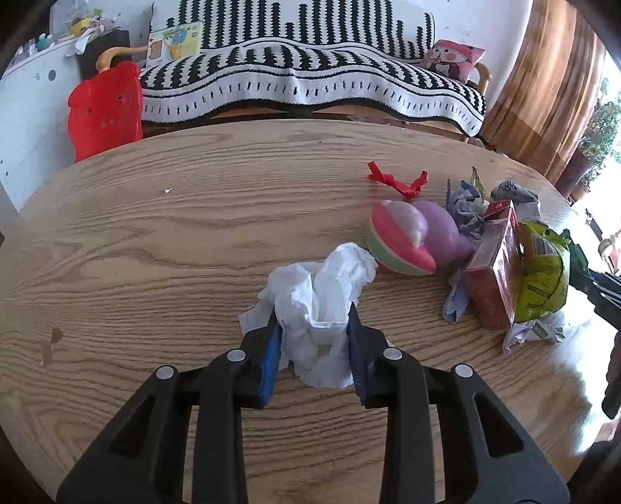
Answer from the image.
How much farther pixel x=189, y=98 is than pixel x=119, y=319 from the camera: 461 millimetres.
The actual distance between pixel x=252, y=125 and pixel x=428, y=359 is close to 306 millimetres.
Of pixel x=215, y=367 and pixel x=483, y=141, the camera is farther from pixel x=483, y=141.
